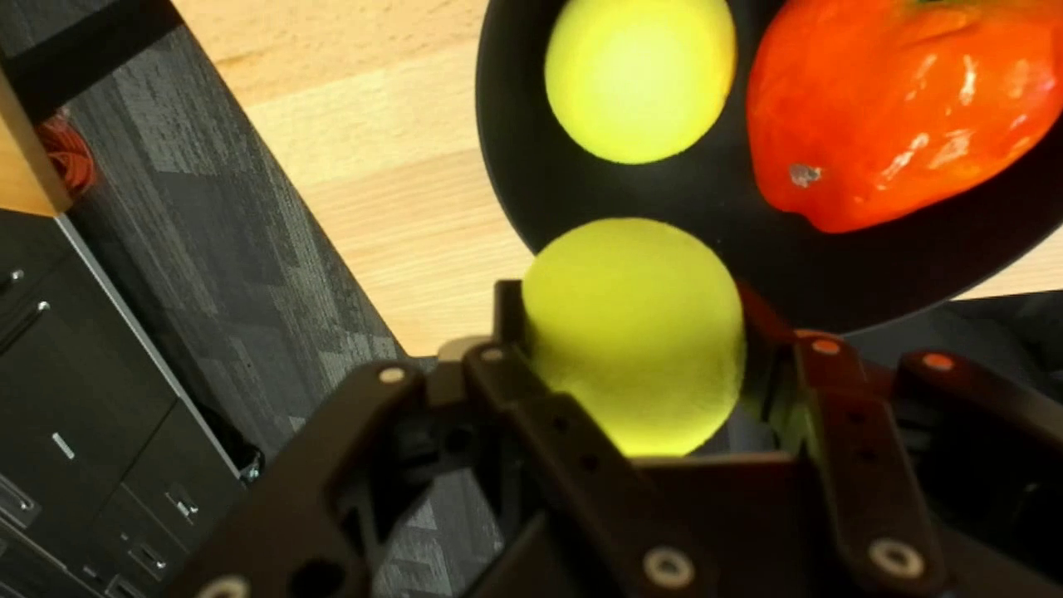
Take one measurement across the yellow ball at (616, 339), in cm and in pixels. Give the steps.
True size ≈ 4.8 cm
Edges: (529, 347), (742, 328)
Size in pixels = √((742 - 529)² + (347 - 328)²) = 214 px
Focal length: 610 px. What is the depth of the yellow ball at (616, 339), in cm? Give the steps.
Distance = focal length × true size / size in pixels = 610 × 4.8 / 214 = 13.7 cm
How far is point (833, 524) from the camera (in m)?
0.073
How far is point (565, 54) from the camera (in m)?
0.172
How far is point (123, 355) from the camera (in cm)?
170.7
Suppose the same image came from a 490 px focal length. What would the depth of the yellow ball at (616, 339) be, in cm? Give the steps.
Distance = focal length × true size / size in pixels = 490 × 4.8 / 214 = 11.0 cm
